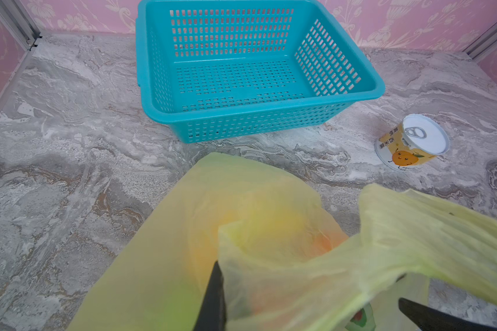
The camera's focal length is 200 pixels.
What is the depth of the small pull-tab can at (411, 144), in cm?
31.1
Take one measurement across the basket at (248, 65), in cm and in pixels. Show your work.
Actual span ≈ 35.6 cm
Edges: (137, 70), (370, 64)
Span in the image = √((370 − 137)² + (70 − 64)²) = 233 px
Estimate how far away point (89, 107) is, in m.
0.351
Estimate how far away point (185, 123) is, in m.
0.257
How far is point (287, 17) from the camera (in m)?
0.413
